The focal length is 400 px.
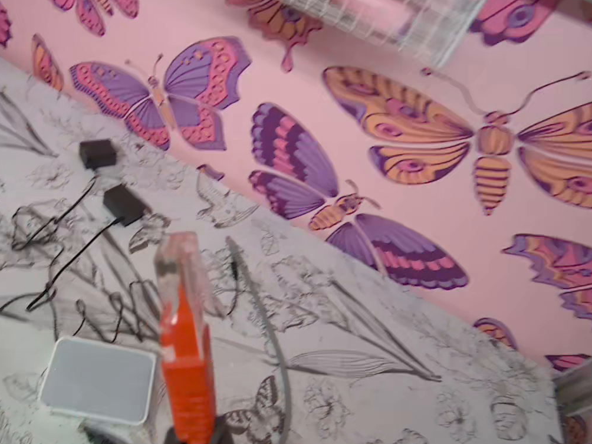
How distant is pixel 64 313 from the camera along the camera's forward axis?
1.311 ft

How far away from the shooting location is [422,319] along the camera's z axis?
2.109 ft

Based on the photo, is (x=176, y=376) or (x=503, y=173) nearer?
(x=176, y=376)

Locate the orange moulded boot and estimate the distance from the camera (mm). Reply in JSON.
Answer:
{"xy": [187, 372], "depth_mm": 77}

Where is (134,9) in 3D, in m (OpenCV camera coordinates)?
(-0.237, -0.294, 0.547)

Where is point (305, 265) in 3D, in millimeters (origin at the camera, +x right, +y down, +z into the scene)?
(7, 60, 612)

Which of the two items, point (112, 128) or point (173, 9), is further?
point (112, 128)

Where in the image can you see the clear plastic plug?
(181, 269)

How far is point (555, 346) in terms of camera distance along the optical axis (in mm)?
675

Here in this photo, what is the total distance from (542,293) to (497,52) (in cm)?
31.5

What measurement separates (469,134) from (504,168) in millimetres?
58

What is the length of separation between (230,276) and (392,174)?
257mm

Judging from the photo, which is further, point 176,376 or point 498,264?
point 498,264

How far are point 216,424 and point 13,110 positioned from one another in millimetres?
670

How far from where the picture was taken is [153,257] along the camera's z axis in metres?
0.50

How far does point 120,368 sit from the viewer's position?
1.221ft

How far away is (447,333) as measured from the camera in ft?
2.12

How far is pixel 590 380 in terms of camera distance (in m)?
0.66

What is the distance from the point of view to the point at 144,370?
383 millimetres
